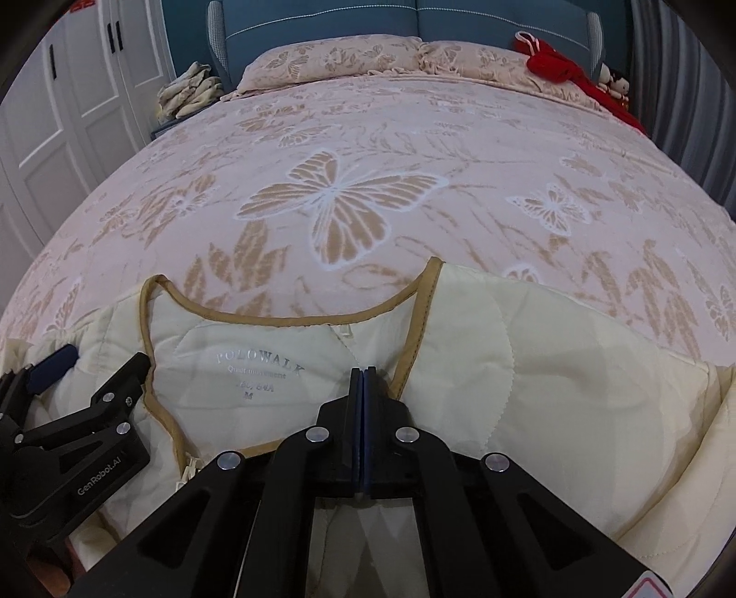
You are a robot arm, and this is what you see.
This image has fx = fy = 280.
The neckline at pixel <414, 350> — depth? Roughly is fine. The neckline at pixel <414, 350> sits about 4 in away.
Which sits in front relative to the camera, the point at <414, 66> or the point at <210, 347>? The point at <210, 347>, it seems.
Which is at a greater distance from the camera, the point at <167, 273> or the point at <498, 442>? Farther: the point at <167, 273>
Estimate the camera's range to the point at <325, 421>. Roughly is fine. Roughly 3 in.
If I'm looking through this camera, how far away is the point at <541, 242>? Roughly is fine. 6 in from the camera.
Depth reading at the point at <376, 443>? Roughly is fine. It's roughly 3 in from the lens.
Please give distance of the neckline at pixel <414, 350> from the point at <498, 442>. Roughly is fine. Around 2 in.
